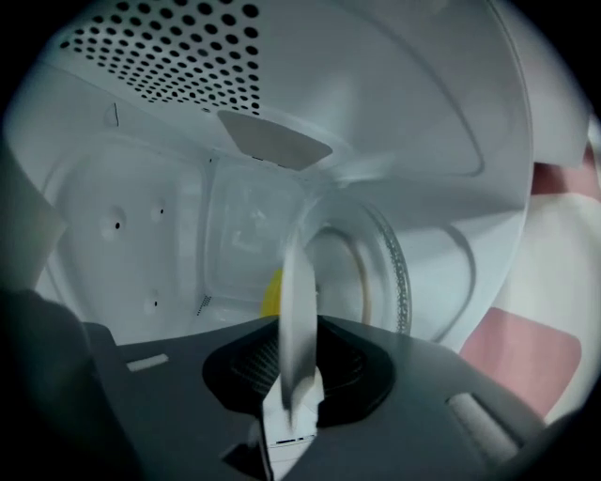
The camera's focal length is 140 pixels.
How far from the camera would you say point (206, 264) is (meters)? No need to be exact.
about 0.24 m
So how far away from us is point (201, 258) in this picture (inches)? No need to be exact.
about 9 in
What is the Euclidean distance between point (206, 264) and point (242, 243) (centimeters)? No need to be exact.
about 8 cm
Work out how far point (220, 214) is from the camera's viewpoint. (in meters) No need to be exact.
about 0.22 m
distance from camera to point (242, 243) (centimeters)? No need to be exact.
about 25 cm
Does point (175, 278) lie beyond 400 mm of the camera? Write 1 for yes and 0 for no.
0
